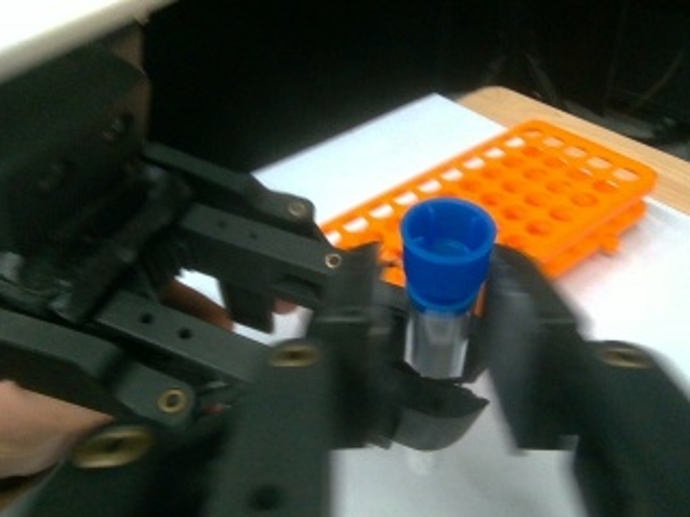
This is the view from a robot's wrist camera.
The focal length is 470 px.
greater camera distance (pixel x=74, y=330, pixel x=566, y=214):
pixel x=566, y=214
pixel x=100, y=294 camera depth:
115 mm
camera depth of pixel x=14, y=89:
103 mm
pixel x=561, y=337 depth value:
68 mm
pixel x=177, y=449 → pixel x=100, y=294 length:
69 mm
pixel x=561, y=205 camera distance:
310 mm
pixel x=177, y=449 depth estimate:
59 mm
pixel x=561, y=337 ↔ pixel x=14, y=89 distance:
117 mm
